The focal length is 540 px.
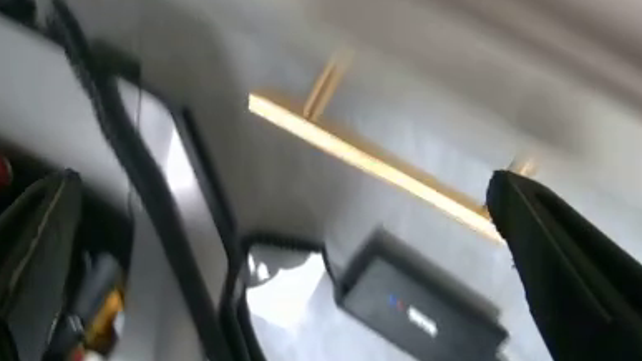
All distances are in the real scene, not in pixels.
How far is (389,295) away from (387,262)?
1.77 inches

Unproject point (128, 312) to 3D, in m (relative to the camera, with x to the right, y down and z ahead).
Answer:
(-0.174, 0.120, 0.471)

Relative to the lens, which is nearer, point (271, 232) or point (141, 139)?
point (141, 139)

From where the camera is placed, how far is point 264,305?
0.75 metres

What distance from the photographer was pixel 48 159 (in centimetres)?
45.1

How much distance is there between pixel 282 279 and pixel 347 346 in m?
0.13

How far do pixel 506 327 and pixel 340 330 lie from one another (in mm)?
218

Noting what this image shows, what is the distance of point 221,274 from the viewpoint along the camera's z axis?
48.1 cm

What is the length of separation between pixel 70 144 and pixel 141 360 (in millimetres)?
209

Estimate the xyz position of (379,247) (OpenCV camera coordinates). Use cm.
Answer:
(7.3, 8.8, 71.9)

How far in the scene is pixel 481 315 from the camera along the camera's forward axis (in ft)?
2.40

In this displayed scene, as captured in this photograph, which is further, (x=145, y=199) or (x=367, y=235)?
(x=367, y=235)

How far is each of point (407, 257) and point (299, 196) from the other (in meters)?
0.16

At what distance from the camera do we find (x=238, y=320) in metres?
0.50

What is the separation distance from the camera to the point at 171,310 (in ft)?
1.56

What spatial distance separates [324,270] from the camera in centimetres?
73.2

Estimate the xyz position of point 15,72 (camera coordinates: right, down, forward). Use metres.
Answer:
(-0.257, -0.092, 0.430)

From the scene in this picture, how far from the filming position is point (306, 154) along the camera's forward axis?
0.70 meters

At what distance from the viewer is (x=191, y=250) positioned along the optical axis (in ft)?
1.51

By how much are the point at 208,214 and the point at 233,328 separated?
0.378ft
